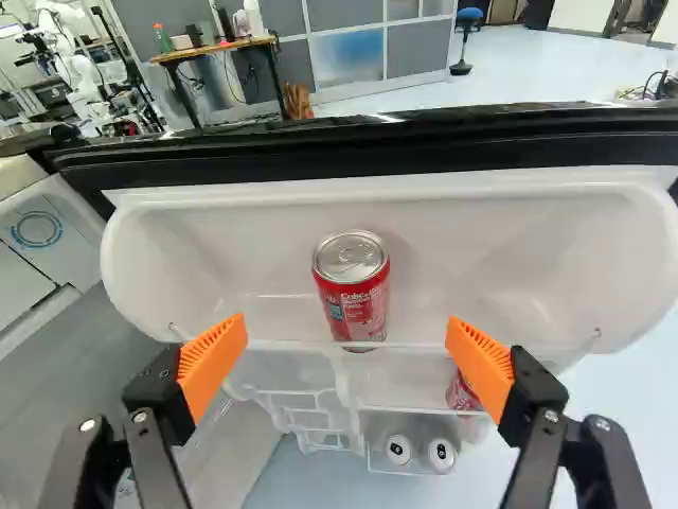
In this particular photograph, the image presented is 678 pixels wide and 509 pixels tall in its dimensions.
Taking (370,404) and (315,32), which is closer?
(370,404)

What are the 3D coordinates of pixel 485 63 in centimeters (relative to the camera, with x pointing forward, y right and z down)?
(350.5, 192.8, -285.0)

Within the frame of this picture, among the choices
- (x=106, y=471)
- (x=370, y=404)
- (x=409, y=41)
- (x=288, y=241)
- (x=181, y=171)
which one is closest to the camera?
(x=106, y=471)

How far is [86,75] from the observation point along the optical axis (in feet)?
5.86

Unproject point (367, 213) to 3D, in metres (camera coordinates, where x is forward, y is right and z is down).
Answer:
(0.195, 0.014, -0.040)

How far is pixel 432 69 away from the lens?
304.8 centimetres

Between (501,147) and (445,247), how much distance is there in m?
0.09

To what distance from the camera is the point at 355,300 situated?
17.3 centimetres

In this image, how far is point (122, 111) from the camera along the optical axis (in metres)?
2.00

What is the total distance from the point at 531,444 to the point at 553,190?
14.4 centimetres

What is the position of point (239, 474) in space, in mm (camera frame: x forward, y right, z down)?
(647, -280, 537)

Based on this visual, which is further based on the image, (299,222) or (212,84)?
(212,84)

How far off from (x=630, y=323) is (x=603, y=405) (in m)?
0.81

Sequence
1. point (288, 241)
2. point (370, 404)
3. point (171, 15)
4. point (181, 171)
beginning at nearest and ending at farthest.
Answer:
point (181, 171), point (288, 241), point (370, 404), point (171, 15)

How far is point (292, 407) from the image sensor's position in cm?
39.0

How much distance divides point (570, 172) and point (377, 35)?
346.4 centimetres

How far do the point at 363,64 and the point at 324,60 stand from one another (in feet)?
1.47

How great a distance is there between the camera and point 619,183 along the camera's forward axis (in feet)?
0.49

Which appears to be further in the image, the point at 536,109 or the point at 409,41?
the point at 409,41

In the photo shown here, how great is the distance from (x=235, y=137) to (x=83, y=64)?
2811 millimetres

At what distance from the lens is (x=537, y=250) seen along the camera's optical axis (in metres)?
0.21

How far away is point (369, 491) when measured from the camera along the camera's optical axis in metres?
0.62

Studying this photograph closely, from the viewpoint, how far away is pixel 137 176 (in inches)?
7.29
